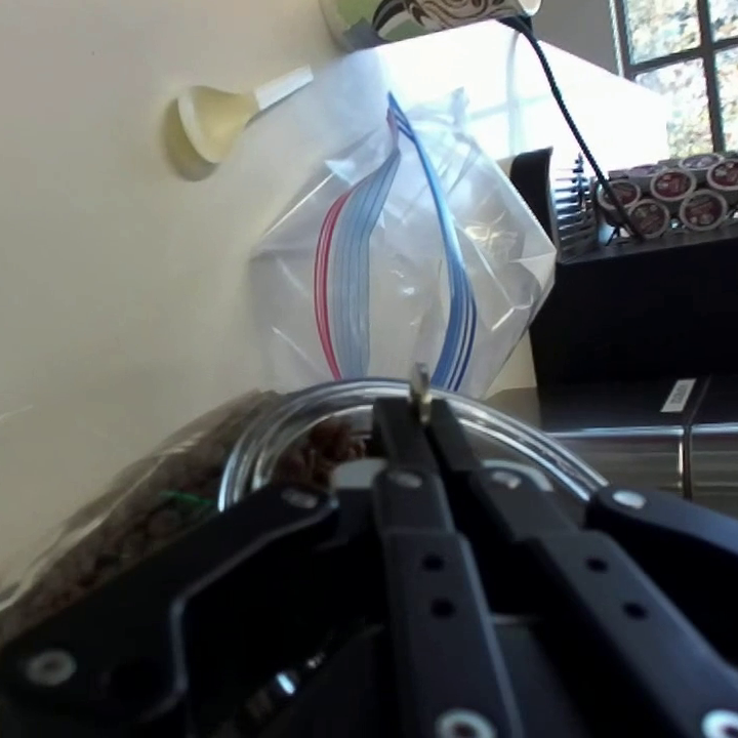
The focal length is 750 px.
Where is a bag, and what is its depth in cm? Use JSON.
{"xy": [401, 268], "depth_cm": 35.0}
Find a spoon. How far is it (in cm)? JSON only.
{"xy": [218, 111], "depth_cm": 35.4}
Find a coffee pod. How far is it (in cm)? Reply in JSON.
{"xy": [705, 208], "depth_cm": 91.8}
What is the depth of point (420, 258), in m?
0.36
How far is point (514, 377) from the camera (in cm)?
72.2
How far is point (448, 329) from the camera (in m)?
0.35
